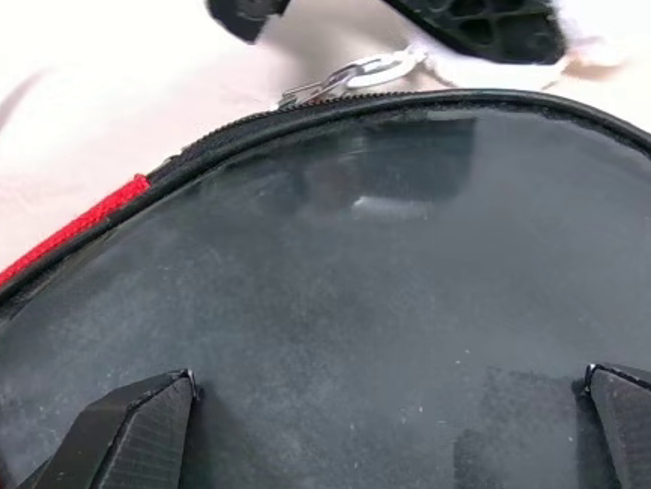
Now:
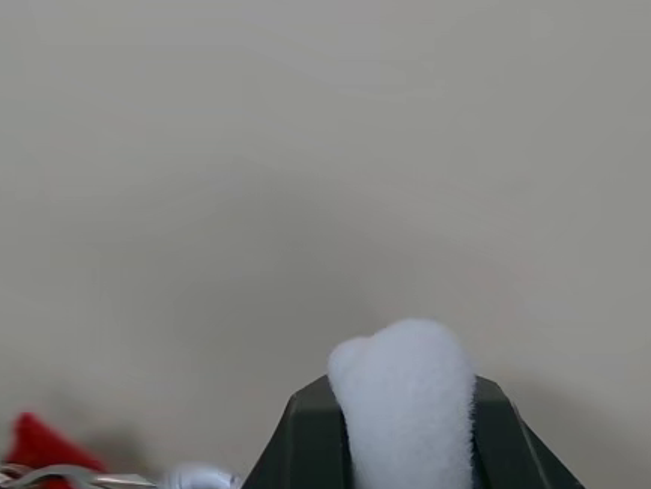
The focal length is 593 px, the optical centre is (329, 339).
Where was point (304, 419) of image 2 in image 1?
on the gripper
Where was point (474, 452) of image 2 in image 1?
on the gripper
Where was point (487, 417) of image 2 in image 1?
on the gripper
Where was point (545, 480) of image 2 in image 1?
on the gripper
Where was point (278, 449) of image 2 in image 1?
on the gripper
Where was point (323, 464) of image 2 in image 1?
on the gripper
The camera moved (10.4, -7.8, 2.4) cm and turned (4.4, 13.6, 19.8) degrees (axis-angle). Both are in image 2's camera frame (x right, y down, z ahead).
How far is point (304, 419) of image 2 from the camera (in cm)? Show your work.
Match in image 1: it moves with the camera, so can't triangulate
Depth: about 7.4 cm
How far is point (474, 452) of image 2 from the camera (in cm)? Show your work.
Match in image 1: it moves with the camera, so can't triangulate
Depth: about 6.8 cm
